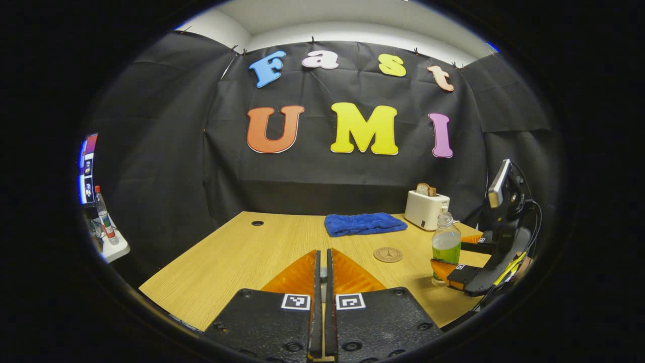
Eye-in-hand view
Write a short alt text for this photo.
Fisheye view of a gripper over a wooden table, with colorful letters on a black backdrop
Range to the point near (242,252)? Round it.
roughly 37 cm
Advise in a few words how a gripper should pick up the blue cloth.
Pinch a fold from above and lift gently.
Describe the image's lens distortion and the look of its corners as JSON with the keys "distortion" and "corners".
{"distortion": "strong fisheye", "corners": "black"}
